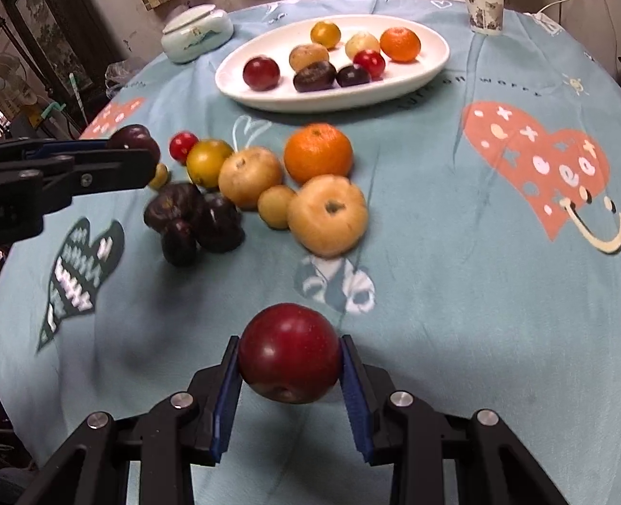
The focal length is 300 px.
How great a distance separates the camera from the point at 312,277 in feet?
0.550

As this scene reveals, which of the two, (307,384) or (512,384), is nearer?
(307,384)

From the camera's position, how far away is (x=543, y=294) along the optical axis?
13.1 cm

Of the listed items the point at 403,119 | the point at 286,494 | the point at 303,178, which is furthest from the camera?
the point at 403,119

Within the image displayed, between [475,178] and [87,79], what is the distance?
69.72 inches

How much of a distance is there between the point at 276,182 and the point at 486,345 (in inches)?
6.33

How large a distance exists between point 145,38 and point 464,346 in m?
1.705

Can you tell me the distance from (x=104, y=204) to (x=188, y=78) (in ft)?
0.775

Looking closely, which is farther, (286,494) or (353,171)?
(353,171)

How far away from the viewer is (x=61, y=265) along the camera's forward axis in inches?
8.98

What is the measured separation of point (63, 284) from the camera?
0.701 ft

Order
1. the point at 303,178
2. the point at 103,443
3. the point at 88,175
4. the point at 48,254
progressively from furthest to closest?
1. the point at 48,254
2. the point at 303,178
3. the point at 88,175
4. the point at 103,443

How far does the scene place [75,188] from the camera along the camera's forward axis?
0.086m

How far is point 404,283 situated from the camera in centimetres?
15.6

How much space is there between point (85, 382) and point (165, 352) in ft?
0.282

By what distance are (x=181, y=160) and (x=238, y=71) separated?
14.3cm

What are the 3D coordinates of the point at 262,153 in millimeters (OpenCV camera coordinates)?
(-31, -67, 190)

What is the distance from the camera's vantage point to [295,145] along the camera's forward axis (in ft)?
0.592

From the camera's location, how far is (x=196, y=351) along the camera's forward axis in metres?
0.158

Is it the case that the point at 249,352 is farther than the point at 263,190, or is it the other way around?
the point at 263,190

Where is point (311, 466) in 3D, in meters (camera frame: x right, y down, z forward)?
(0.002, 0.103, 0.115)

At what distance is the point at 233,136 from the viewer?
24.7 cm

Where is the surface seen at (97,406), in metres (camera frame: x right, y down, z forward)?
(-0.150, 0.108, 0.147)
